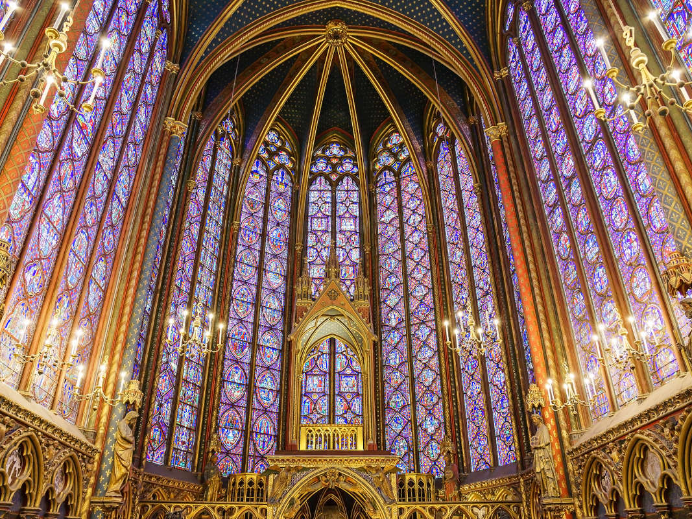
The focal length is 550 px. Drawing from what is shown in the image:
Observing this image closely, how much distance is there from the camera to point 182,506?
12567 mm

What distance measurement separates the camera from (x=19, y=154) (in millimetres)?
7902

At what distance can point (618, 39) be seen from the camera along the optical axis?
9474 mm

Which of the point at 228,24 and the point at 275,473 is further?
the point at 228,24

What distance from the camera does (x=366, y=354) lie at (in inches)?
626

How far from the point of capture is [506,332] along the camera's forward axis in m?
14.9

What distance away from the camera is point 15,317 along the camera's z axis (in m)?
8.88

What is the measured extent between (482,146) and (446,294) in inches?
196

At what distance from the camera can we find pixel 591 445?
10.5m

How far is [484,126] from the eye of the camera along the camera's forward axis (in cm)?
1709

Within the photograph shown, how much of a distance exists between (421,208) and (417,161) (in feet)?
6.03

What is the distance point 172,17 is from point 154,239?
6.90 m

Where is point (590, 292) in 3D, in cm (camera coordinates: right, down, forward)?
(498, 67, 1128)

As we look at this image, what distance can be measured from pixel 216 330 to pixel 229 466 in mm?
4197

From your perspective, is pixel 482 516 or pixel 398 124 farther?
pixel 398 124

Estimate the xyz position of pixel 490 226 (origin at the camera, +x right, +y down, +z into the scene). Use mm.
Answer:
(4320, -999, 16509)

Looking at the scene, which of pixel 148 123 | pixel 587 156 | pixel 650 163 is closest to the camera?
pixel 650 163

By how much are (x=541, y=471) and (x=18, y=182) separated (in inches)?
428

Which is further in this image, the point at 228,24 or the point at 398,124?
the point at 398,124

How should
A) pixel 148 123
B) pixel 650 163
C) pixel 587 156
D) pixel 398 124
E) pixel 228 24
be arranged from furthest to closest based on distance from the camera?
pixel 398 124 → pixel 228 24 → pixel 148 123 → pixel 587 156 → pixel 650 163

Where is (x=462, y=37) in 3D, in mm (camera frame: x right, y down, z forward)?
(3559, -6795, 16934)

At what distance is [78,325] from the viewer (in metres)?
10.9

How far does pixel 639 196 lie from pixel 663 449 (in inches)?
163
